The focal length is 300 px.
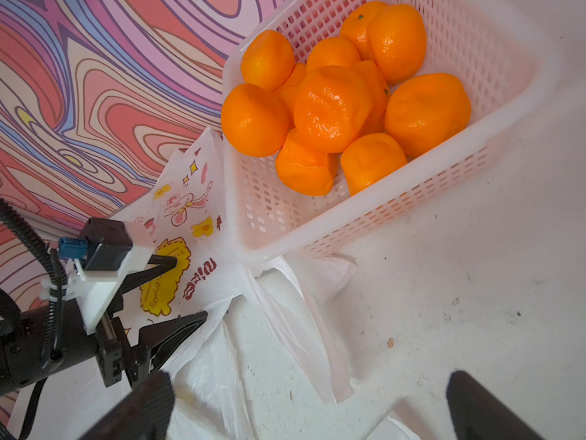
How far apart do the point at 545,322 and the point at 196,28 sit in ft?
1.782

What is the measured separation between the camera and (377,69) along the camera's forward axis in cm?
32.9

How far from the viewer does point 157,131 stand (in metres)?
0.607

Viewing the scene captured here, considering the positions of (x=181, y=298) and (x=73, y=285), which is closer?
(x=73, y=285)

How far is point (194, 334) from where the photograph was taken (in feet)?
1.207

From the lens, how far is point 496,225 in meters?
0.241

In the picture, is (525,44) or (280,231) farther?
(280,231)

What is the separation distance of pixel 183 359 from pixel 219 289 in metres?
0.091

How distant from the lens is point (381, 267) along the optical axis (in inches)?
11.27

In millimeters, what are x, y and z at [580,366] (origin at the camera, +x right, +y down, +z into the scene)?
(185, 88, 179)

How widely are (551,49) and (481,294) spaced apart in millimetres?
164

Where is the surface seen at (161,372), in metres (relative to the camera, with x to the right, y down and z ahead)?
(-0.040, 0.043, 0.092)

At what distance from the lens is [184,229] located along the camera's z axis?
43.6 centimetres

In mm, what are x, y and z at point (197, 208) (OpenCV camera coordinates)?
(-142, -16, 449)

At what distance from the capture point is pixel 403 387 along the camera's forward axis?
0.233m

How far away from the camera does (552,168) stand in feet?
0.764

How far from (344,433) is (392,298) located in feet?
0.370

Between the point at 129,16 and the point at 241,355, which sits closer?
the point at 241,355

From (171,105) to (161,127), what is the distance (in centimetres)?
5.7

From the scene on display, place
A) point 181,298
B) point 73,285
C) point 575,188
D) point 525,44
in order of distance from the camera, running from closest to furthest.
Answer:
point 525,44 < point 575,188 < point 73,285 < point 181,298

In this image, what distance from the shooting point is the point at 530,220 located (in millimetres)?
227

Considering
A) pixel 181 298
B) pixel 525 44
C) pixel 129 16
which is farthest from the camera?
pixel 129 16

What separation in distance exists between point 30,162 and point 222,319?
1.995 feet
